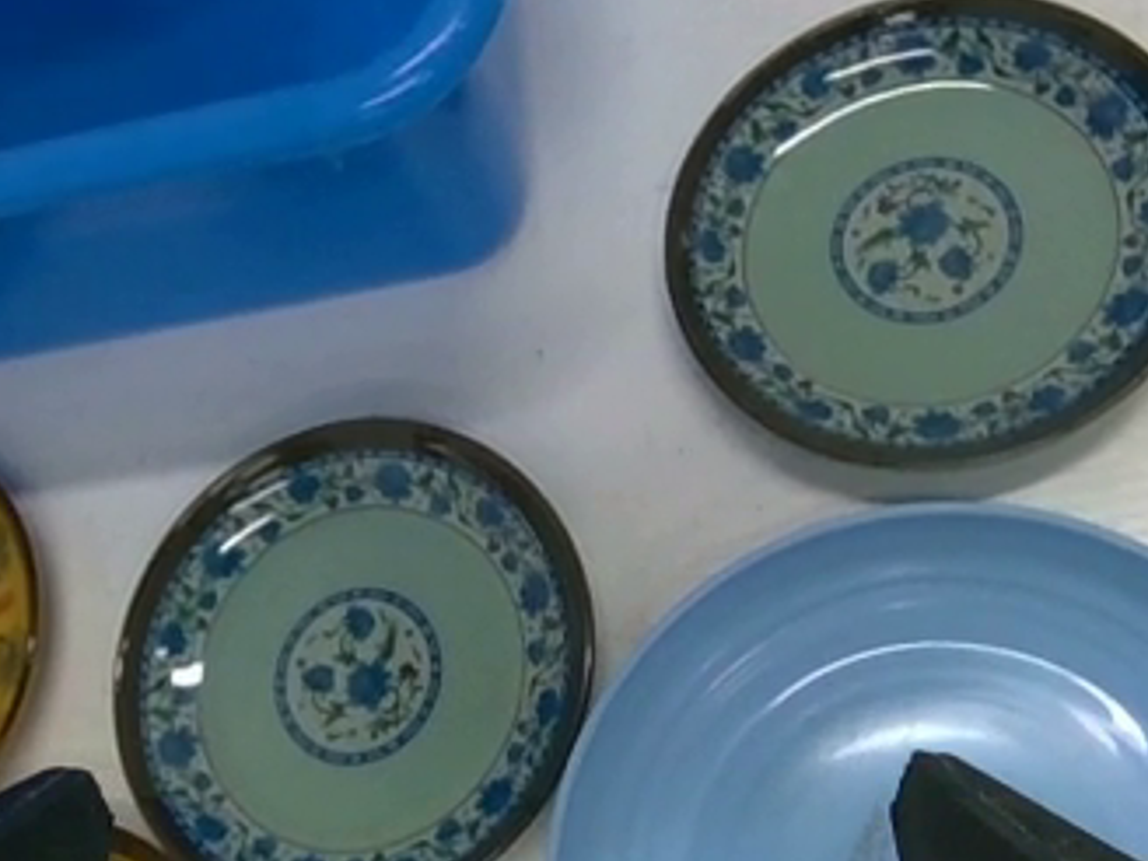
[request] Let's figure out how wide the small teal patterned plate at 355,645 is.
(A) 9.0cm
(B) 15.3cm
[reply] (B) 15.3cm
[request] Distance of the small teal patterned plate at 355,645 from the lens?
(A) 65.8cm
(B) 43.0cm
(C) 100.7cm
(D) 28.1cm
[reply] (B) 43.0cm
